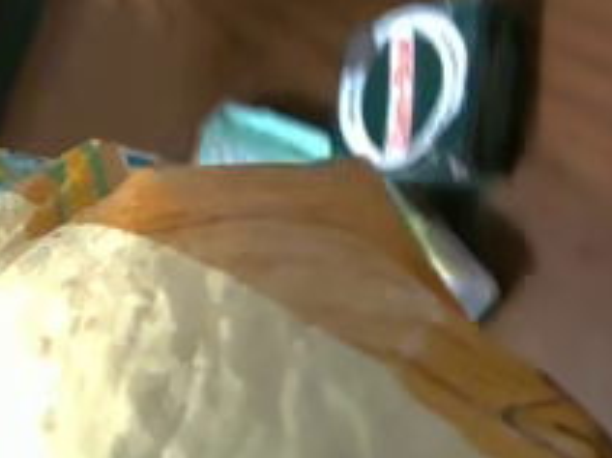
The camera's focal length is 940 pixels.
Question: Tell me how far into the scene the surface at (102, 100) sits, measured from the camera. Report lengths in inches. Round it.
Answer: About 21 inches

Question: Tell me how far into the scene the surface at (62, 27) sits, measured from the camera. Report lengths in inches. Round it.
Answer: About 23 inches

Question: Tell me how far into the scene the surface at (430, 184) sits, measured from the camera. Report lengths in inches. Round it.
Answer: About 14 inches

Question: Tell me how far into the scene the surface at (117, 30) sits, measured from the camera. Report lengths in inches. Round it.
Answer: About 21 inches

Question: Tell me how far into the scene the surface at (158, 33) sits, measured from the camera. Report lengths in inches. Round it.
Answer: About 20 inches

